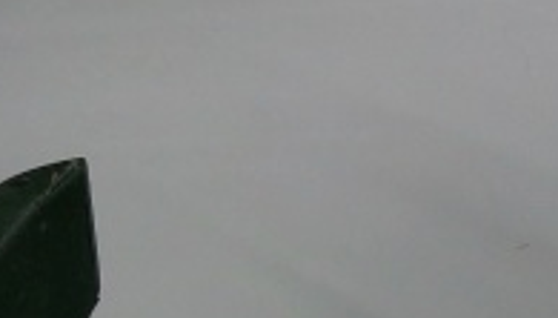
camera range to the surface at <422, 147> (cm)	26.9
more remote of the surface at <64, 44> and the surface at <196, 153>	surface at <64, 44>
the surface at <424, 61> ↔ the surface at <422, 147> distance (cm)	6.2
